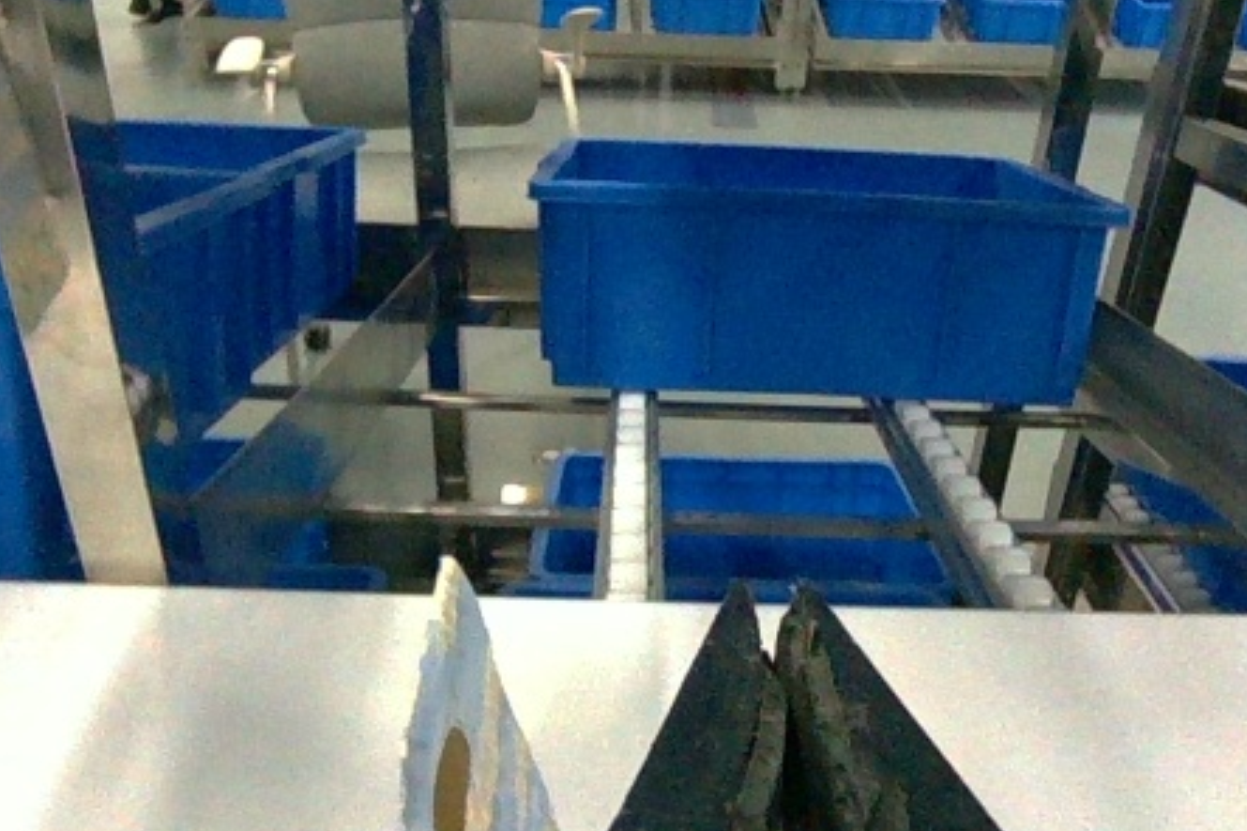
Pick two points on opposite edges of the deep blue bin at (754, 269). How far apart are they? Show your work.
True span ≈ 43.5 cm
Endpoints: (544, 261), (1092, 282)
Span in pixels = √((1092 - 544)² + (282 - 261)²) = 548 px
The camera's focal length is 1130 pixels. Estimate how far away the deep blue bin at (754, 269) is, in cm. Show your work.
Distance = focal length × true span / span in pixels = 1130 × 43.5 / 548 = 89.7 cm
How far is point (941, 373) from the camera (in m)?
0.919
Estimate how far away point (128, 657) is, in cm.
46.3
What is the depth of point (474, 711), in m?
0.270
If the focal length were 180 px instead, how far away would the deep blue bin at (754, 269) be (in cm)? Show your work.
Distance = focal length × true span / span in pixels = 180 × 43.5 / 548 = 14.3 cm
